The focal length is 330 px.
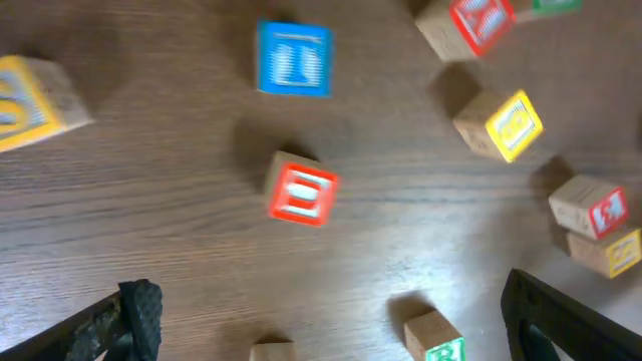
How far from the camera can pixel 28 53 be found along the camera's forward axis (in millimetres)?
147

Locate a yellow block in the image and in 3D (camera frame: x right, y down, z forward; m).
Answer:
(499, 126), at (0.102, -0.031, 0.185)

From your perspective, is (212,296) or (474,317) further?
(474,317)

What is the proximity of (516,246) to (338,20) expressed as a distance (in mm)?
216

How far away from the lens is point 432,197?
224 millimetres

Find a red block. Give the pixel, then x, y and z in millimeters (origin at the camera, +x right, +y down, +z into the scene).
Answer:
(300, 194), at (-11, 7, 166)

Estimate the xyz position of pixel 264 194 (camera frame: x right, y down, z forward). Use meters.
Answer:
(-0.034, 0.008, 0.193)

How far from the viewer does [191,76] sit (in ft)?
0.55

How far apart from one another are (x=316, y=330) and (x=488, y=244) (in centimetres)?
14.4

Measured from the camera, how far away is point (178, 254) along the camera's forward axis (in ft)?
0.62

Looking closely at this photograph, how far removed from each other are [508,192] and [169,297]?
24.2 cm

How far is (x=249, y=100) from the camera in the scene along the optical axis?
0.18 m

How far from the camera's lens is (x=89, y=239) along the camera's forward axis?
175mm

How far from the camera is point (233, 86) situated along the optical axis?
0.17 m

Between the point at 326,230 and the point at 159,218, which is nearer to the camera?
the point at 159,218

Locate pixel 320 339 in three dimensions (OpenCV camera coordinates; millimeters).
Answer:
(-1, 114, 233)

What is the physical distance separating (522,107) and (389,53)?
0.270ft

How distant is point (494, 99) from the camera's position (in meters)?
0.20

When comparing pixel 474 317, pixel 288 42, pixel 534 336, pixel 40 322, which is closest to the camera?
pixel 534 336
